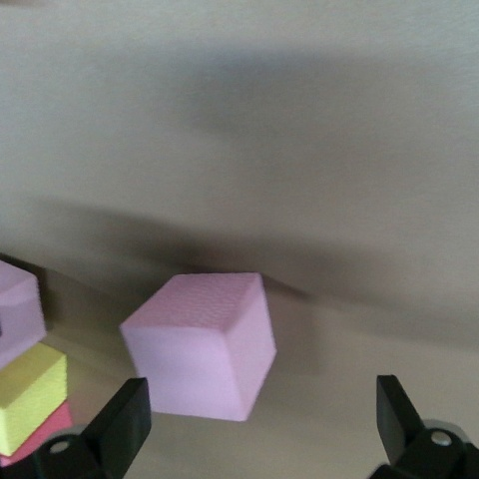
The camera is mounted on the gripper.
Decreasing the gripper's distance from the purple block @ (0, 286) requires a lateral move to the left.
Horizontally, the gripper falls on this side of the yellow block @ (11, 404) in the photo: right
Considering only the image's vertical axis, the way the purple block @ (0, 286) lies from the yellow block @ (11, 404) is up.
to line up with the gripper, the pink block @ (200, 339) should go in the frame to the right.
